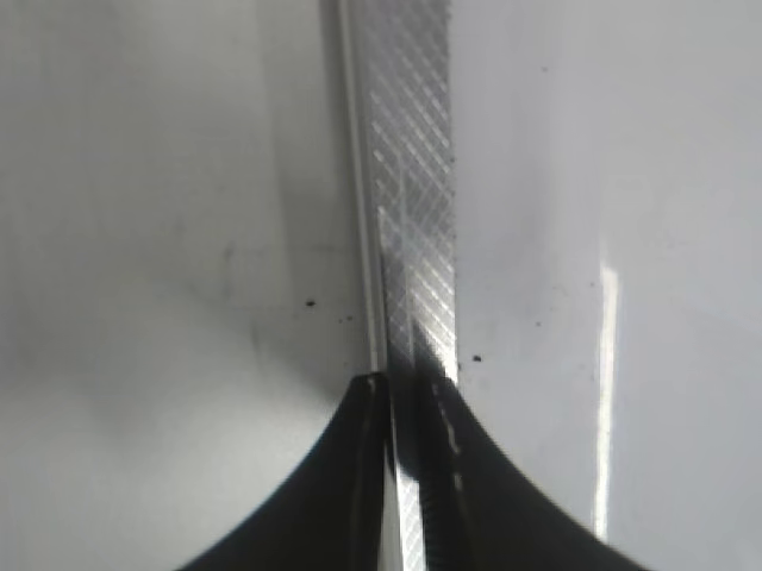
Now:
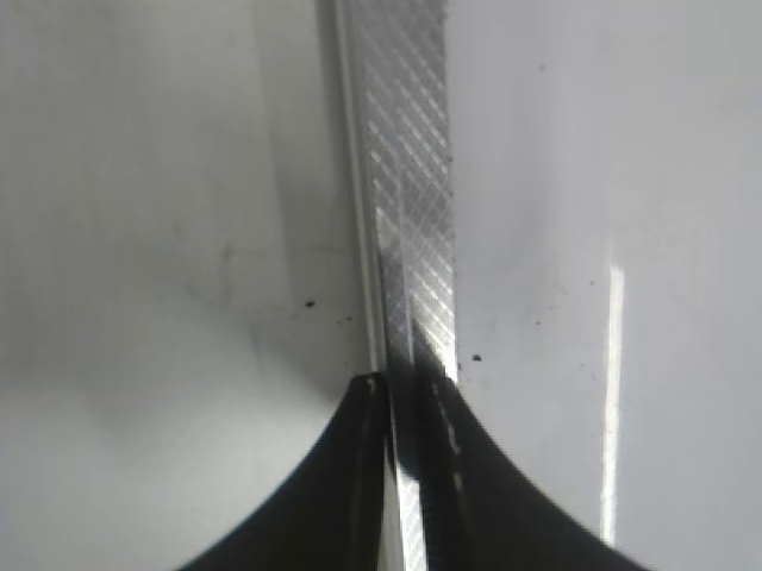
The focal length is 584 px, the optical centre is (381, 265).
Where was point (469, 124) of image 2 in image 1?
[471, 124]
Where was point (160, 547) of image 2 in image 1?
[158, 547]
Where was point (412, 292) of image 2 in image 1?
[413, 291]
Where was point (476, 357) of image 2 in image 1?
[477, 358]
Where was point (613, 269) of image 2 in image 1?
[611, 272]
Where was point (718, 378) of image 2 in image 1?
[715, 379]
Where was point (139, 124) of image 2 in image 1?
[141, 122]
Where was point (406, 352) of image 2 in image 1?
[407, 352]
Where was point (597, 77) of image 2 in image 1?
[597, 79]
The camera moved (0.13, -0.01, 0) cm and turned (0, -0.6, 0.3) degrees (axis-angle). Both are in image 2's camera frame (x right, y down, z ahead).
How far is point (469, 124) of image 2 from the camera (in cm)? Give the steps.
Match in image 1: (471, 124)
Lens distortion: small
Corrected for the turn = (471, 124) rotated by (0, 0.6, -0.3) degrees = (477, 123)
Parallax in x = 477 - 469 = 8 px, too small to triangulate
Depth ≈ 11.0 cm
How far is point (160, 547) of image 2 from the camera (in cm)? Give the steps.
Match in image 1: (158, 547)
Lens distortion: small
Corrected for the turn = (158, 547) rotated by (0, 0.6, -0.3) degrees = (166, 547)
Parallax in x = 166 - 160 = 6 px, too small to triangulate
Depth ≈ 12.3 cm
